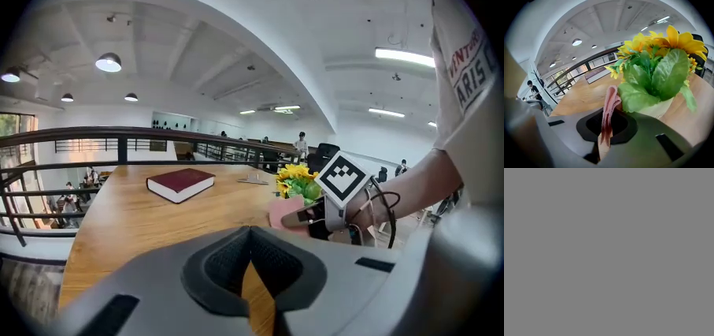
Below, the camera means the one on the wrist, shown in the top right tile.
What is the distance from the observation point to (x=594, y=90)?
0.27 meters

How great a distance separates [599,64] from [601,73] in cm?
601.4

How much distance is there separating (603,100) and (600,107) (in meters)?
0.03

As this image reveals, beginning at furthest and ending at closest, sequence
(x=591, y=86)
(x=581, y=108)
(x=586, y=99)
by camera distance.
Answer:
(x=591, y=86)
(x=586, y=99)
(x=581, y=108)

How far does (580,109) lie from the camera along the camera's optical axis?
175mm

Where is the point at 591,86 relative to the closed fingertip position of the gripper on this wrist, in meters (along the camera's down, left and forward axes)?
(-0.027, 0.110, 0.205)

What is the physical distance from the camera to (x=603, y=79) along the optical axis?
33.4 cm

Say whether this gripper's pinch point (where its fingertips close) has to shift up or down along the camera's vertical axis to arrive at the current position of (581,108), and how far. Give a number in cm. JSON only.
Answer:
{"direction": "down", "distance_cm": 5.6}

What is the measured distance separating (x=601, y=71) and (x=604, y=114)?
0.33m

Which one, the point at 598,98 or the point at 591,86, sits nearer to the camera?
the point at 598,98

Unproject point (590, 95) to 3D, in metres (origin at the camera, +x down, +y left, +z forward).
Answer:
(0.066, 0.091, 0.234)

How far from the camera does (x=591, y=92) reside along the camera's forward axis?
0.25m

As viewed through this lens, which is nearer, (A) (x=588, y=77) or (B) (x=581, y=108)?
(B) (x=581, y=108)

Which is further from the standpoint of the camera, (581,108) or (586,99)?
(586,99)

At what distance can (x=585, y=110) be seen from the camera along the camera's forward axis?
168 millimetres

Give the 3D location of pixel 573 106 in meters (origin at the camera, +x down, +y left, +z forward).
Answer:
(0.118, 0.173, 0.200)

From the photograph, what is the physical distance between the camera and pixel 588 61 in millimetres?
825

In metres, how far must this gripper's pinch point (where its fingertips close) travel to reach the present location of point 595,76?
0.28

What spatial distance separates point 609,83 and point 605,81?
1.68 inches

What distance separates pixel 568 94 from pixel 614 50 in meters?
0.83

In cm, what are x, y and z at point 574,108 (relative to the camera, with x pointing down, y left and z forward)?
(11.9, 16.1, 19.1)

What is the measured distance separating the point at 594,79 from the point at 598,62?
6.09 meters

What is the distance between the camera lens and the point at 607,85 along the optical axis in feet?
0.86

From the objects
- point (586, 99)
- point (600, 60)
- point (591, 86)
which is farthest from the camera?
point (600, 60)

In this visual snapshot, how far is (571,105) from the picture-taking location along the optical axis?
0.21 meters

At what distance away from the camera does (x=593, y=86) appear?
30.3 cm
